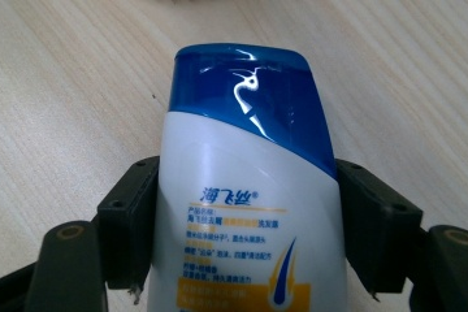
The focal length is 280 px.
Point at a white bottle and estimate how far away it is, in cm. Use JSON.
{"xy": [248, 256], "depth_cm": 6.3}
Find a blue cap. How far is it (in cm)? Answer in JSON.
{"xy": [245, 85], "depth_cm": 7.1}
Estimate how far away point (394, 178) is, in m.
0.111
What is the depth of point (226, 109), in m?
0.070
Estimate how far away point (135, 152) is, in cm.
11.1
